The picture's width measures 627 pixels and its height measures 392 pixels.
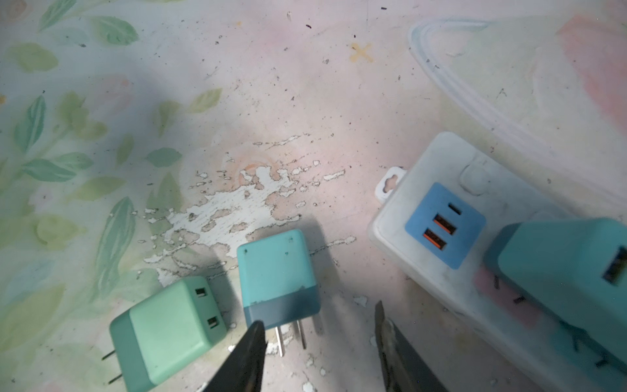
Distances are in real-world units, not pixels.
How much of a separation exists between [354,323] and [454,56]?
21.5 cm

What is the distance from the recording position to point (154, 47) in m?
0.198

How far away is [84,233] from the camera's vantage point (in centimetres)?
16.0

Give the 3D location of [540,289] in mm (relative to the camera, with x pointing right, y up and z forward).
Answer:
(92, -33, 91)

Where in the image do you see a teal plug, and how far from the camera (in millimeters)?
(276, 271), 123 millimeters

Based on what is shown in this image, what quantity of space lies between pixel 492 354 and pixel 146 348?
7.85 inches

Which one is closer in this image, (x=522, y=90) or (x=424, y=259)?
(x=424, y=259)

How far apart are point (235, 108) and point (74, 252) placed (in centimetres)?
15.2

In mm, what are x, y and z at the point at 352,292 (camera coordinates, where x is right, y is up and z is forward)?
(22, -54, 145)

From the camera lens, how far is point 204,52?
0.196 metres

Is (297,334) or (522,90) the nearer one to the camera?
(297,334)

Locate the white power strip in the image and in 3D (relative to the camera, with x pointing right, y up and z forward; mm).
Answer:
(424, 189), at (61, 8, 128)

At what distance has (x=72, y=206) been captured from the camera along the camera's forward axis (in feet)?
0.542

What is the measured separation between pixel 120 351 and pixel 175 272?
46 millimetres

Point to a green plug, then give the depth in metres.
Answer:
(170,326), 0.119 metres

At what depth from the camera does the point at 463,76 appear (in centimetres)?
18.2

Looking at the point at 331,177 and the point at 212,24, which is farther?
the point at 212,24

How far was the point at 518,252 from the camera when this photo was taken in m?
0.095

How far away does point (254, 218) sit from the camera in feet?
0.521

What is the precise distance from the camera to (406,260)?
0.121 metres
